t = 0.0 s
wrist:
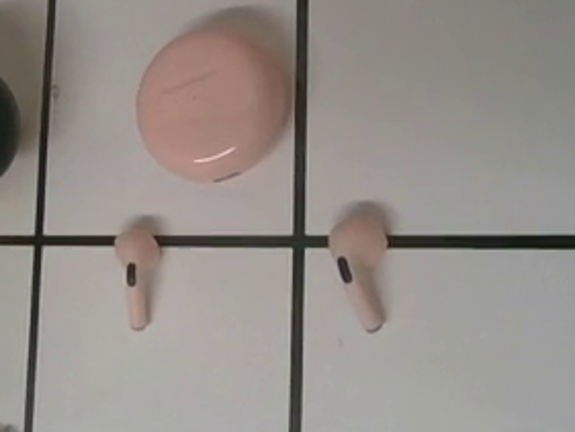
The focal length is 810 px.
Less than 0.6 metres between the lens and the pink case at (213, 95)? Yes
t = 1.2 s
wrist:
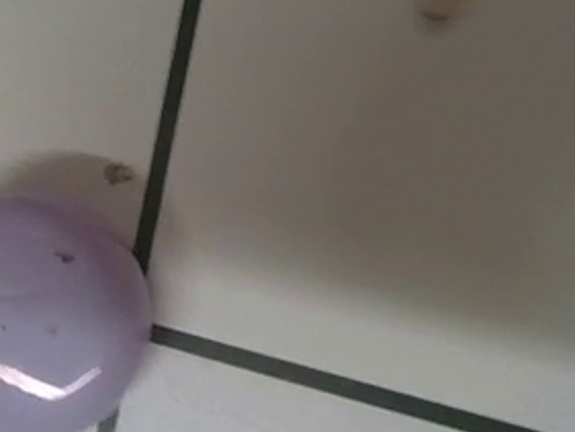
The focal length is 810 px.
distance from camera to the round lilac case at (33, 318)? About 0.145 metres
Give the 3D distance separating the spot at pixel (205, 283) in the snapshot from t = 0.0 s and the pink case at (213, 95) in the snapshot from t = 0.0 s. About 0.062 metres
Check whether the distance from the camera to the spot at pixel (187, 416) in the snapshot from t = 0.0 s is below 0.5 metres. Yes
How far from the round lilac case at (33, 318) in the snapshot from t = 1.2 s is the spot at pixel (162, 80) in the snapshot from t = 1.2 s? About 0.053 metres
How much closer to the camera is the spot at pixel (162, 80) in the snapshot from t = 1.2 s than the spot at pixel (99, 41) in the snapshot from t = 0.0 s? 0.129 metres
